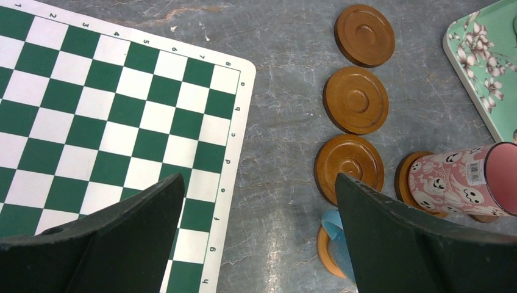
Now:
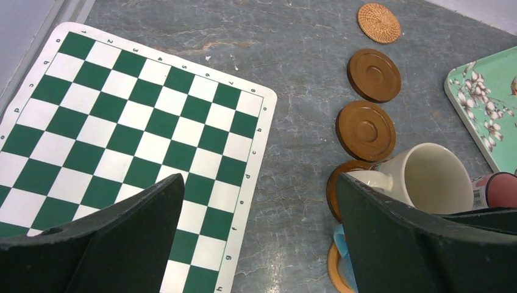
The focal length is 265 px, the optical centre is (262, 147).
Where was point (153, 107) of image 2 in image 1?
[114, 92]
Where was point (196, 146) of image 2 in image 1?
[168, 133]
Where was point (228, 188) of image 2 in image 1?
[207, 176]
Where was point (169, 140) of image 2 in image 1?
[137, 128]
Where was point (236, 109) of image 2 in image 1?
[210, 87]
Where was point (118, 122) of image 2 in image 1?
[76, 113]
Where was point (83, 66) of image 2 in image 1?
[24, 48]
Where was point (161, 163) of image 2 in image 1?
[131, 156]
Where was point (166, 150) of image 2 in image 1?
[135, 140]
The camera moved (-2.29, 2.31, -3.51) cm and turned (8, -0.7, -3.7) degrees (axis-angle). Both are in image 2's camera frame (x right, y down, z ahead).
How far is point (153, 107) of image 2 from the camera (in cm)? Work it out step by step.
Match in image 1: (114, 92)
Lens distortion: small
With the camera's turn undone = (114, 92) rotated by (-8, 0.7, 3.7) degrees = (124, 121)
Parallax in x = 124 - 153 = -29 px
Pixels from centre = 124 - 262 = -138 px
Depth = (focal length * move right - pixels from centre * move ahead) / parallax = (265 * (-2.29) - (-138) * (-3.51)) / (-29) = (-606.85 - 484.38) / (-29) = -1091.23 / (-29) = 37.6 cm
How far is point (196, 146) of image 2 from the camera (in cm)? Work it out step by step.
Match in image 1: (168, 133)
Lens distortion: small
With the camera's turn undone = (168, 133) rotated by (-8, 0.7, 3.7) degrees = (171, 164)
Parallax in x = 171 - 196 = -25 px
Pixels from centre = 171 - 262 = -91 px
Depth = (focal length * move right - pixels from centre * move ahead) / parallax = (265 * (-2.29) - (-91) * (-3.51)) / (-25) = (-606.85 - 319.41) / (-25) = -926.26 / (-25) = 37.1 cm
